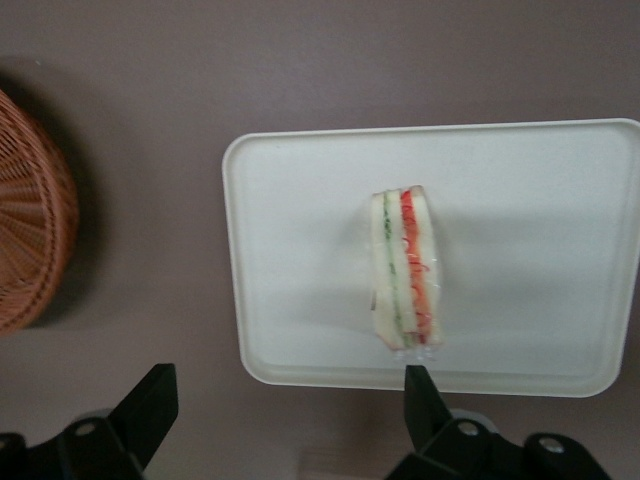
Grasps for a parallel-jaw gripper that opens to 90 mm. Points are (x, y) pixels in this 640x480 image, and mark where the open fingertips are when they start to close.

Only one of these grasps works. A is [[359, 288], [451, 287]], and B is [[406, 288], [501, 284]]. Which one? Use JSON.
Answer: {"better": "A", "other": "finger_hits_object"}

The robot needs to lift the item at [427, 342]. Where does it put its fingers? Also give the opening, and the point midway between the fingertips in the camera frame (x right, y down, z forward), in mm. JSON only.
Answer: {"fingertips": [[360, 271], [450, 270]], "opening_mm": 75, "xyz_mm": [69, 22, 327]}

